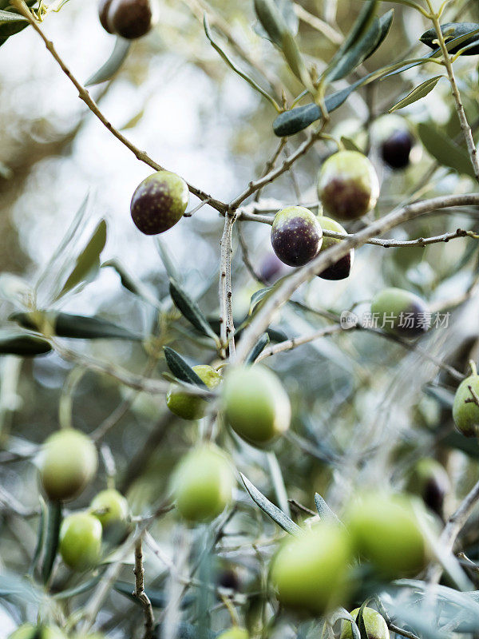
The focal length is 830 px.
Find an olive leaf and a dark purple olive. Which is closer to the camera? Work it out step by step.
Olive leaf: at (74, 325), depth ≈ 33.7 cm
Dark purple olive: at (348, 185), depth ≈ 24.8 cm
Comparison: 24.8 < 33.7
Closer: dark purple olive
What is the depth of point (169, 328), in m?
0.382
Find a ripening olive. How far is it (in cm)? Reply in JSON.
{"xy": [313, 569], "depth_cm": 18.2}
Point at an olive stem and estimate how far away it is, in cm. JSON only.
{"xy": [226, 287], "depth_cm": 23.2}
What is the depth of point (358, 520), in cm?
18.8
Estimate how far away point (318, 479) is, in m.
0.439
